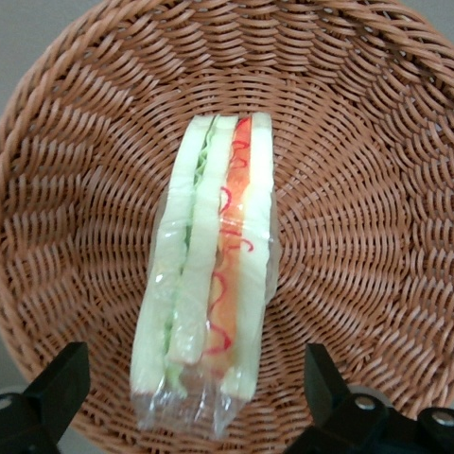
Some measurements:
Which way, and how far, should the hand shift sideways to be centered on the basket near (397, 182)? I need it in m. Should be 0.12m right.
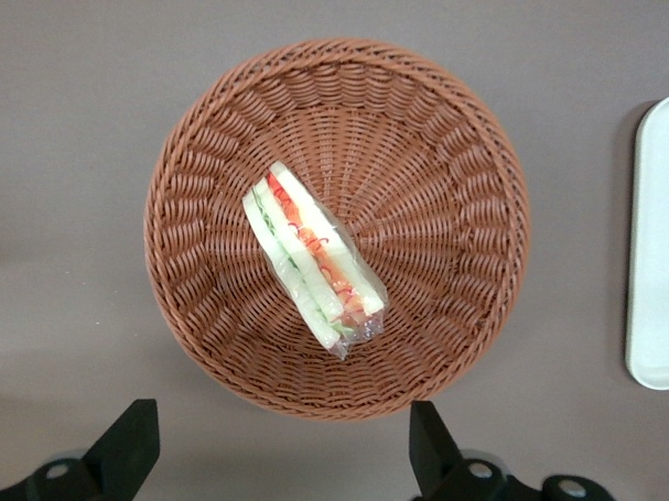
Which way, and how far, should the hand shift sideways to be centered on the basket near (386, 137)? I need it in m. Should be 0.07m right.
